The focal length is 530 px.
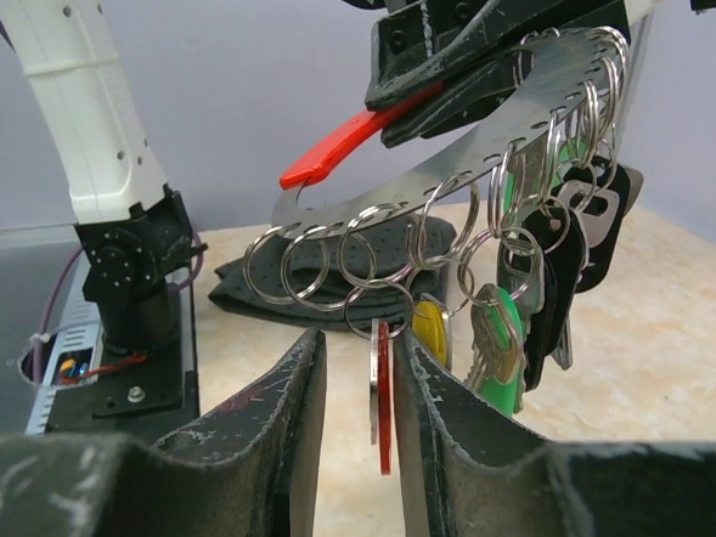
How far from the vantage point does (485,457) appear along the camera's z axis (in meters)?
0.067

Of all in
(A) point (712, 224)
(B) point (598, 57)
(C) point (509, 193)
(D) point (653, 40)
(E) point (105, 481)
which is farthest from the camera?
(D) point (653, 40)

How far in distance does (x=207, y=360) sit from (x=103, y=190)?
0.186 meters

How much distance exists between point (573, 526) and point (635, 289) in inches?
26.35

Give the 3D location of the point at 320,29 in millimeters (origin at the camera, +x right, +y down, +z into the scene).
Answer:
(-50, -321, 705)

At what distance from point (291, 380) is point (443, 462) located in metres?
0.042

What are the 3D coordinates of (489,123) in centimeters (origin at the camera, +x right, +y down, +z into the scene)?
(3.5, -3.9, 14.1)

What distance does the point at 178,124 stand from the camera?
2.352 feet

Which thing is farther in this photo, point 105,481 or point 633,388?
point 633,388

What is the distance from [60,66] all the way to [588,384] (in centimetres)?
50.0

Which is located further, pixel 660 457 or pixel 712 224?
pixel 712 224

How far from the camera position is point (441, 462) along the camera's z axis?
69mm

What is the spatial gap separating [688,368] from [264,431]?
542 mm

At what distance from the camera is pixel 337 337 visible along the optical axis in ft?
1.771

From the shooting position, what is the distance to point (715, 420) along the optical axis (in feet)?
1.436

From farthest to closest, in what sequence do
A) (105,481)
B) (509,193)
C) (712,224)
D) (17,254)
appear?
(712,224) → (17,254) → (509,193) → (105,481)

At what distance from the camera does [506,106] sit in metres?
0.145

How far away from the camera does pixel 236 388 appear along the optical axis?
47.5 centimetres

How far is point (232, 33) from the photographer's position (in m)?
0.680

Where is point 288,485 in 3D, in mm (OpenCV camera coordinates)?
(-11, 33, 80)

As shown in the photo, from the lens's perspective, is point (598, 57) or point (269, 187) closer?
point (598, 57)

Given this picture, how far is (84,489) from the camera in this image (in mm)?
32

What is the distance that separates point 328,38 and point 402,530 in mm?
613
